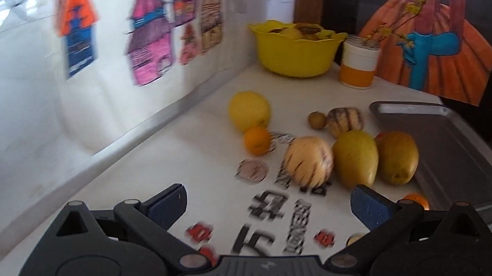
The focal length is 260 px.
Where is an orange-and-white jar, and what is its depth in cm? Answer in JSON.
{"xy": [359, 59], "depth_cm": 49.5}
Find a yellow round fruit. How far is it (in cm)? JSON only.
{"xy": [249, 108], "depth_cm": 31.5}
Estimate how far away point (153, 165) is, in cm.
25.3
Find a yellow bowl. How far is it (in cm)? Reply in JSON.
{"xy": [302, 58], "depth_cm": 48.9}
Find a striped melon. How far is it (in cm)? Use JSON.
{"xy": [307, 159], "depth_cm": 23.9}
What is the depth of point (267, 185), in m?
0.258
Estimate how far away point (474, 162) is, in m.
0.302
